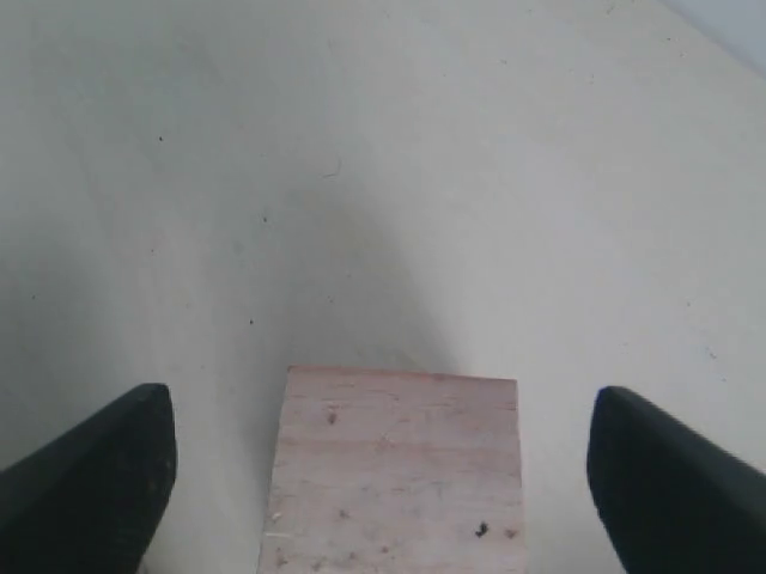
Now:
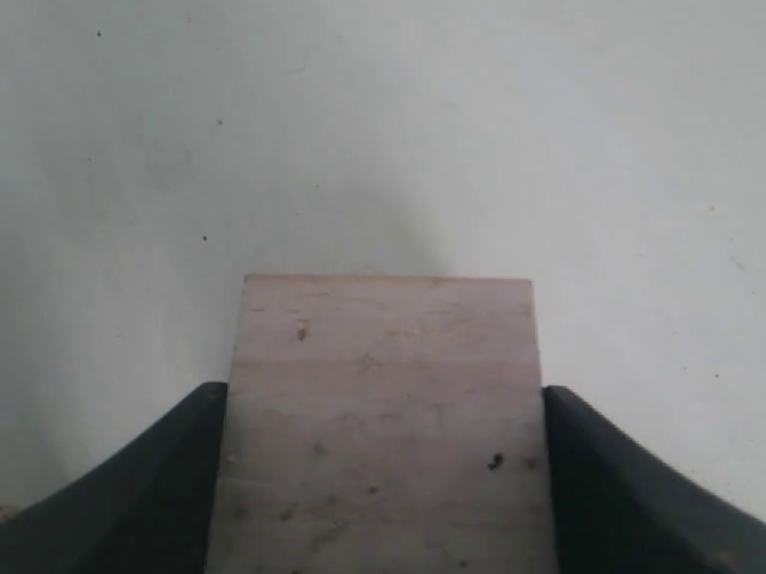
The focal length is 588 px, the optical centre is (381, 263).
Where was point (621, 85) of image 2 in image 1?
[599, 194]
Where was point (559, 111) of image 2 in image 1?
[546, 216]
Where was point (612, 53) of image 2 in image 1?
[591, 165]
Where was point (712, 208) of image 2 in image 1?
[676, 303]
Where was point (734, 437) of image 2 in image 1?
hidden
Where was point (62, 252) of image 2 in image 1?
[122, 333]
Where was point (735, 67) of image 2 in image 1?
[696, 179]
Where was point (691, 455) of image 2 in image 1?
hidden
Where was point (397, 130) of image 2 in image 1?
[409, 230]
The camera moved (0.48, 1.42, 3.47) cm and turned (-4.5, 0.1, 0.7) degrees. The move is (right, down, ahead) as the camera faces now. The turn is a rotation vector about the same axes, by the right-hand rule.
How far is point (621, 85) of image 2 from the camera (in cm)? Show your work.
Match in image 1: (599, 194)
Lens distortion: small
Without the rotation = (599, 194) rotated by (4.5, -0.1, -0.7) degrees = (599, 144)
Parallax in y = 144 - 85 = 59 px
Pixels from centre = 144 - 263 = -119 px
Depth = (focal length × move down - pixels from centre × move ahead) / parallax = (588 × 1.42 - (-119) × 3.47) / 59 = (834.96 - (-412.93)) / 59 = 1247.89 / 59 = 21.2 cm
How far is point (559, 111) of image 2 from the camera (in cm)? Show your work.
Match in image 1: (546, 216)
Lens distortion: small
Without the rotation = (546, 216) rotated by (4.5, -0.1, -0.7) degrees = (546, 167)
Parallax in y = 167 - 111 = 56 px
Pixels from centre = 167 - 263 = -96 px
Depth = (focal length × move down - pixels from centre × move ahead) / parallax = (588 × 1.42 - (-96) × 3.47) / 56 = (834.96 - (-333.12)) / 56 = 1168.08 / 56 = 20.9 cm
